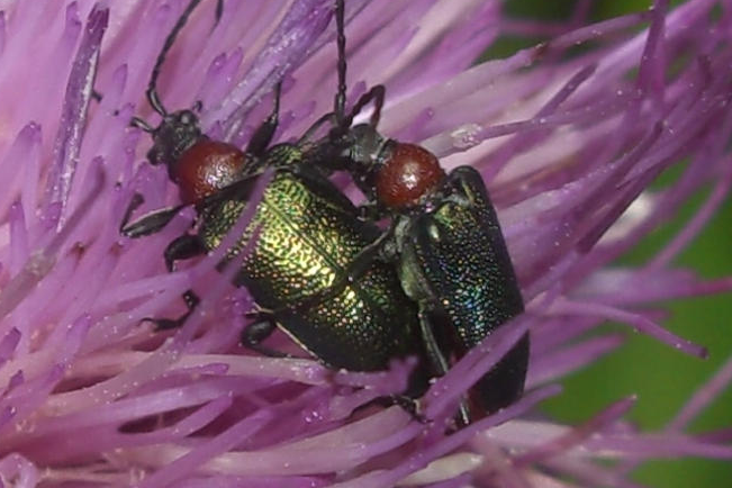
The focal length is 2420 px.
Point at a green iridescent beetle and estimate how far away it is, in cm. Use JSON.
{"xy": [279, 237], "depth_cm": 6.2}
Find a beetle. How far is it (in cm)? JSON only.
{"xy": [424, 220], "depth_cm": 6.4}
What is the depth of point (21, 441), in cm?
6.3
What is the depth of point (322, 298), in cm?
6.2
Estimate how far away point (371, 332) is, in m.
0.062
